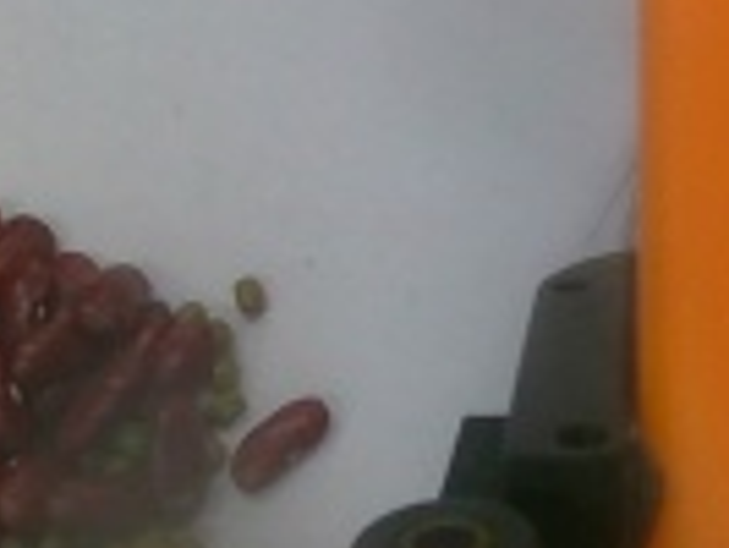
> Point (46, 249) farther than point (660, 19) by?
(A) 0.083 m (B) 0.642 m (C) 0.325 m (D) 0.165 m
A
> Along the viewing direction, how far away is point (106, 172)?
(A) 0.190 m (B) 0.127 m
A
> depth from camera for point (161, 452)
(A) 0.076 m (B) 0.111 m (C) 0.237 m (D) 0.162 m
D
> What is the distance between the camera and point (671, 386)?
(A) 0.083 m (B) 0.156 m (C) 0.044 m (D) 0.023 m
A
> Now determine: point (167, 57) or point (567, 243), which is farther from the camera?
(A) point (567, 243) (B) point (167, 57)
B
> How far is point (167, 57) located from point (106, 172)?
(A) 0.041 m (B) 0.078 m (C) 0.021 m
C
